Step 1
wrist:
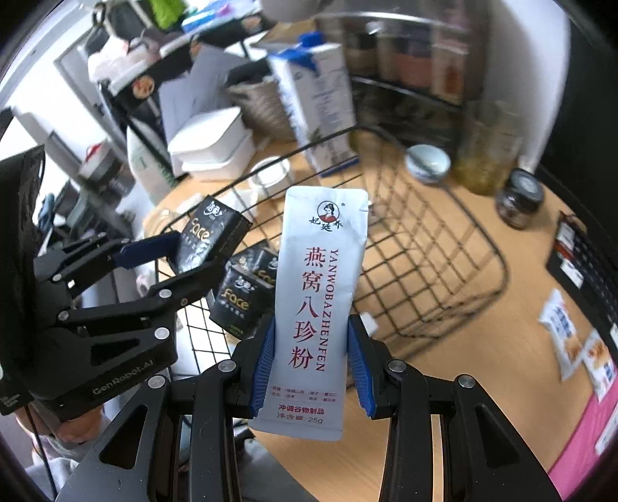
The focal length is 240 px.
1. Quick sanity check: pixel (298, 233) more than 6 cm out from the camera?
Yep
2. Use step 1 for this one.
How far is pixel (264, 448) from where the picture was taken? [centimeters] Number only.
21.1
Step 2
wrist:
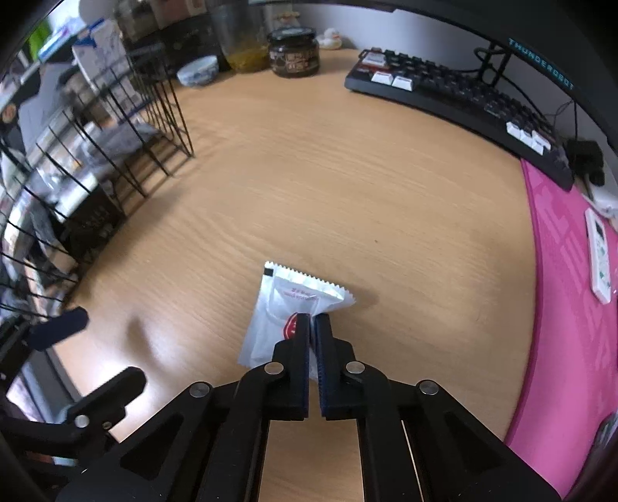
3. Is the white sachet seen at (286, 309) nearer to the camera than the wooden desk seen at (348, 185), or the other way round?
white sachet
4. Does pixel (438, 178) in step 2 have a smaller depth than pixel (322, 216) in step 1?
Nope
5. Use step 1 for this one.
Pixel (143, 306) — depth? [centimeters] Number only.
9.3
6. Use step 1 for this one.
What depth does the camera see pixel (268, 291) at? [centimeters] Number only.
20.9
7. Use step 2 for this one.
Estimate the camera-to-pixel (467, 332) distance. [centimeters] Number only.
11.9
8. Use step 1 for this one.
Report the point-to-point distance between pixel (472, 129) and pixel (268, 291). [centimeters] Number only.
29.8
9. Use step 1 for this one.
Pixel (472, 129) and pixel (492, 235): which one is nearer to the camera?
pixel (472, 129)
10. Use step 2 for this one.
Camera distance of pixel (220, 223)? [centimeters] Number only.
16.0
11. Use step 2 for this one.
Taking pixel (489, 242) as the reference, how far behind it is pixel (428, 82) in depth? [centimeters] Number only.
4.3
